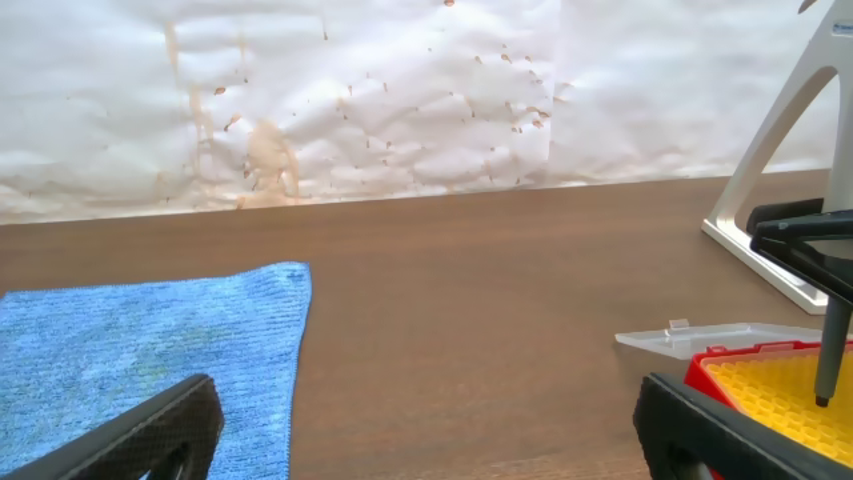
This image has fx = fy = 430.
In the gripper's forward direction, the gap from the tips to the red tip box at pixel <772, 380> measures 12.6 centimeters.
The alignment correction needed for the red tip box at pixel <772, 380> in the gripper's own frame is 19.5 centimeters right and 10.6 centimeters down.
